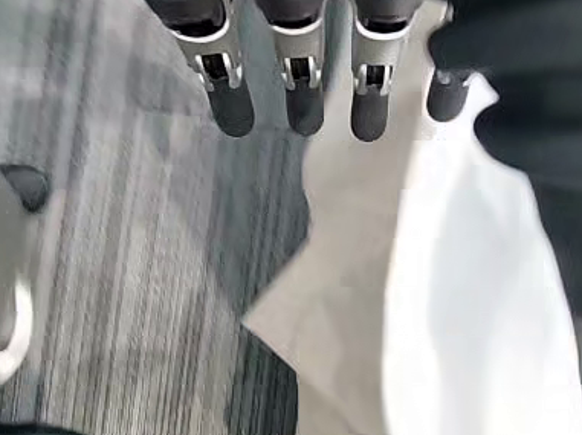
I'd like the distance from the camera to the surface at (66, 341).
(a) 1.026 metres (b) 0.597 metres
(b) 0.597 metres
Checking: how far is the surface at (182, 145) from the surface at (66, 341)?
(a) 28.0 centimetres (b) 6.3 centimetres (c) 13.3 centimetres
(a) 28.0 centimetres
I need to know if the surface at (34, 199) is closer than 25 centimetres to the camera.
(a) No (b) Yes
(a) No
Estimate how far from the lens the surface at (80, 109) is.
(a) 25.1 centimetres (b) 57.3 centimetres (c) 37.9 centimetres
(b) 57.3 centimetres
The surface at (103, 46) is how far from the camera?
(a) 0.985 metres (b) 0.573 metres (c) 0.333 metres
(b) 0.573 metres
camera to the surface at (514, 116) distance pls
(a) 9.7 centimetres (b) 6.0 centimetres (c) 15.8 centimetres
(b) 6.0 centimetres
